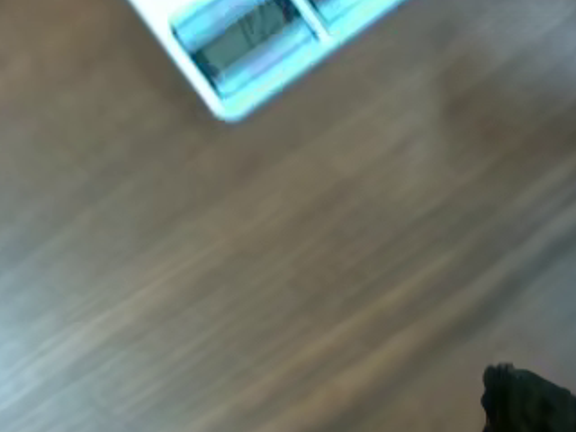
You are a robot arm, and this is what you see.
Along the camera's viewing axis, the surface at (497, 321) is 13.5 in out.
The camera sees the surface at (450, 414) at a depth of 13.2 in.
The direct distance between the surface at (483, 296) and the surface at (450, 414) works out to 2.7 in.
